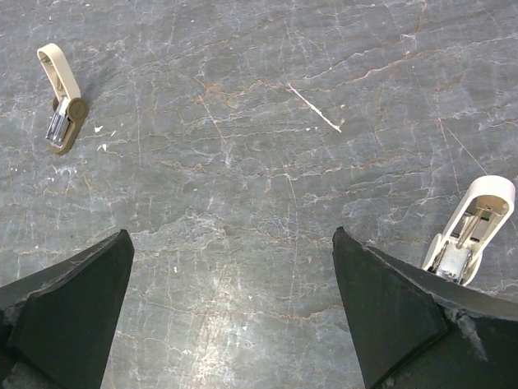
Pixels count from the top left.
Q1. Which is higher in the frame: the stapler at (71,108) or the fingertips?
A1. The stapler at (71,108).

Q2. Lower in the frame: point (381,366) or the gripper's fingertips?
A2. Point (381,366).

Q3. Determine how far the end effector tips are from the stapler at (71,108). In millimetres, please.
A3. Approx. 308 mm.

